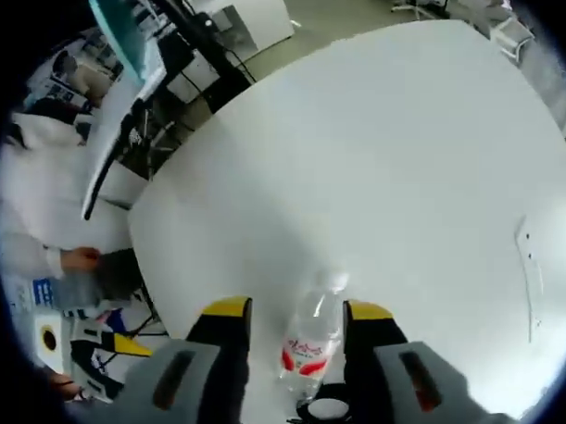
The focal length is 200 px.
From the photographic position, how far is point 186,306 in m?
0.255

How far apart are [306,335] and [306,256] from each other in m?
0.089

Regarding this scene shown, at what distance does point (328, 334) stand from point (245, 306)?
101 millimetres

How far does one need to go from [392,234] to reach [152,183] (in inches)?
16.06

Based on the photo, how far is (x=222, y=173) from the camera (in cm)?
26.6

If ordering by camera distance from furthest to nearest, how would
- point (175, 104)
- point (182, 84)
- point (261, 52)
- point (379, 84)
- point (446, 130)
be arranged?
point (175, 104)
point (261, 52)
point (182, 84)
point (379, 84)
point (446, 130)

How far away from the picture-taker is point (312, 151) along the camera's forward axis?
0.762ft

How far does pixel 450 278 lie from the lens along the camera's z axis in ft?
0.516

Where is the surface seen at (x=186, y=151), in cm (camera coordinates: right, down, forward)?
(-16.9, -10.6, 30.0)

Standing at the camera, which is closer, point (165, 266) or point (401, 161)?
point (401, 161)

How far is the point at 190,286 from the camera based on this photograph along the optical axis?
25.7 centimetres

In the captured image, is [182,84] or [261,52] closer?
[182,84]

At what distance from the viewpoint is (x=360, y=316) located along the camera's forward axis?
82mm

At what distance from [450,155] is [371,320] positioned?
0.784 feet

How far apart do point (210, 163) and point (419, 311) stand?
13.68 inches

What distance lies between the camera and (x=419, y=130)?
0.194 metres

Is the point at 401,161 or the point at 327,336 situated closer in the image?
the point at 327,336

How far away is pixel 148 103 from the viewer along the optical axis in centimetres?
15.7

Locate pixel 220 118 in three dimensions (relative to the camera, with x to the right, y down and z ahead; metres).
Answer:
(-0.108, -0.158, 0.289)

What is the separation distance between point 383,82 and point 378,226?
0.719 ft

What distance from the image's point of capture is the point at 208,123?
29.4 centimetres

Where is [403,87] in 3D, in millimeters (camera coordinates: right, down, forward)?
(178, -192, 208)

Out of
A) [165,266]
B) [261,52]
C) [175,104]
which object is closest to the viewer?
[165,266]
